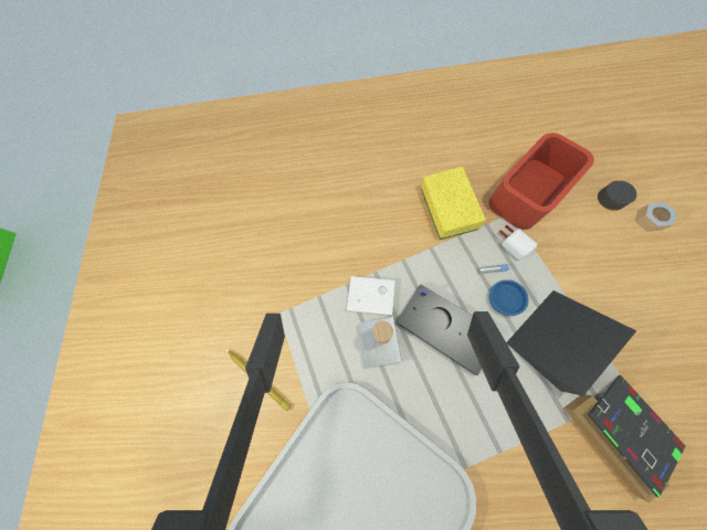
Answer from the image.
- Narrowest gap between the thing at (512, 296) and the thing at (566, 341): 15 mm
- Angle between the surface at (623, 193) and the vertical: 90 degrees
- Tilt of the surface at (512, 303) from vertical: 90 degrees
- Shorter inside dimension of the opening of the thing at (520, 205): 67 mm
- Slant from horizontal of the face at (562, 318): 28 degrees
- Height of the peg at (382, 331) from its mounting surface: 68 mm
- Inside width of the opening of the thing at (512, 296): 48 mm
